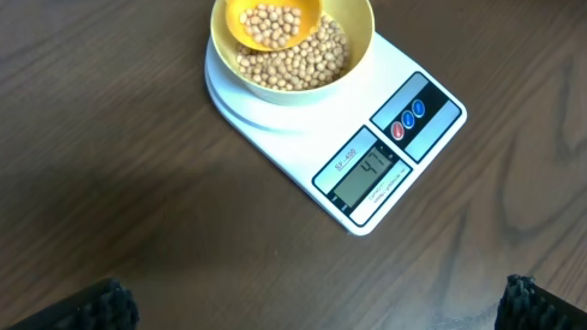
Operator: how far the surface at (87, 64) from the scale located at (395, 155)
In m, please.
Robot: 0.293
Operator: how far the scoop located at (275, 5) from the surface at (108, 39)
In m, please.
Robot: 0.177
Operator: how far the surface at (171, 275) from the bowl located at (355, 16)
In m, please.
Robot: 0.248
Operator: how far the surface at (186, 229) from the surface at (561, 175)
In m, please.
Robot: 0.323
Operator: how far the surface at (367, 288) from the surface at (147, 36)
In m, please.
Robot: 0.306
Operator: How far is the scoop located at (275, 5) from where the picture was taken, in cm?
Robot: 30.9
